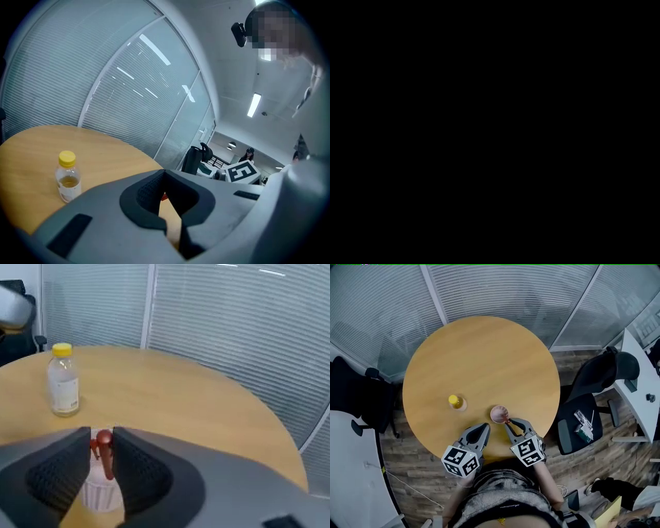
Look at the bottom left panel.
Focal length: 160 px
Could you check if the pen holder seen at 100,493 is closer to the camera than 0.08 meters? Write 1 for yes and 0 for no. 0
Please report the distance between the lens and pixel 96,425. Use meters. 0.353
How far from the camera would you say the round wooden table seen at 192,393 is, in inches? 23.2
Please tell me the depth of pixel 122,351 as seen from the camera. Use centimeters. 78.1
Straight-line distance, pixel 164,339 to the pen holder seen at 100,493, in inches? 32.3
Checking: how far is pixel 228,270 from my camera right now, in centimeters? 61.7
